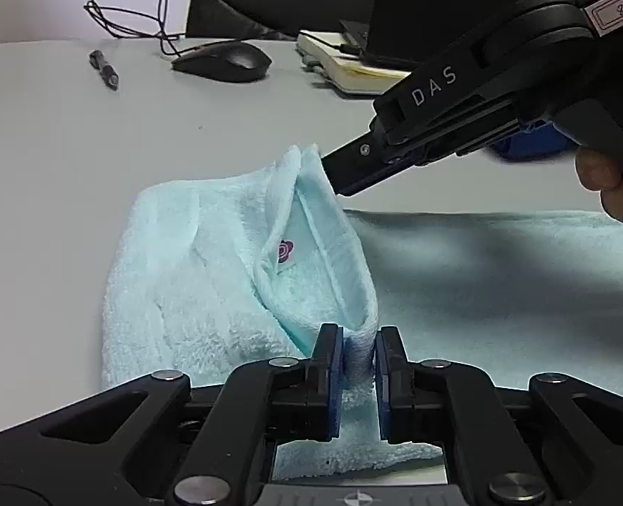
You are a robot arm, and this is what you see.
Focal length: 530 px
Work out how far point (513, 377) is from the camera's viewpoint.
approx. 193 mm
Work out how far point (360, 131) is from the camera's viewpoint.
approx. 418 mm
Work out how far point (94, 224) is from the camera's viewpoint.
approx. 277 mm
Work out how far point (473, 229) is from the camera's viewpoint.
approx. 285 mm
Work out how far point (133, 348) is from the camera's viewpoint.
approx. 176 mm
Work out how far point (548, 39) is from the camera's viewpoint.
approx. 149 mm
